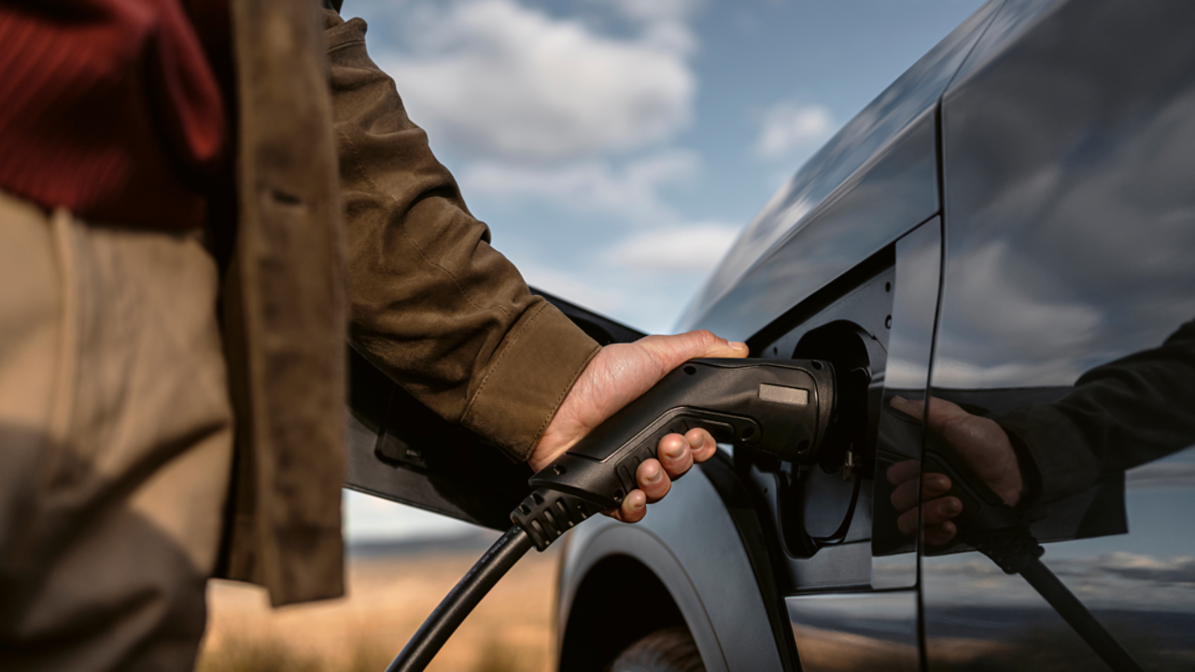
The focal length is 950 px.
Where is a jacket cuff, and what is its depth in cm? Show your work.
Location: (529, 379)
Edge pixels: (493, 441), (567, 317)
Apparent size = √((567 − 493)² + (441 − 317)²) = 144 px
Real size ≈ 9.3 cm
Depth = focal length × real size / apparent size = 950 × 9.3 / 144 = 61.4 cm
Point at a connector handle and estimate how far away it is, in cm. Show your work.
Location: (683, 407)
Edge pixels: (512, 514), (832, 371)
Apparent size = √((832 − 512)² + (514 − 371)²) = 350 px
Real size ≈ 22.4 cm
Depth = focal length × real size / apparent size = 950 × 22.4 / 350 = 60.8 cm
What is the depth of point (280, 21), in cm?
36.3
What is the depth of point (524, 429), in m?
0.621
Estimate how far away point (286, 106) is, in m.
0.363
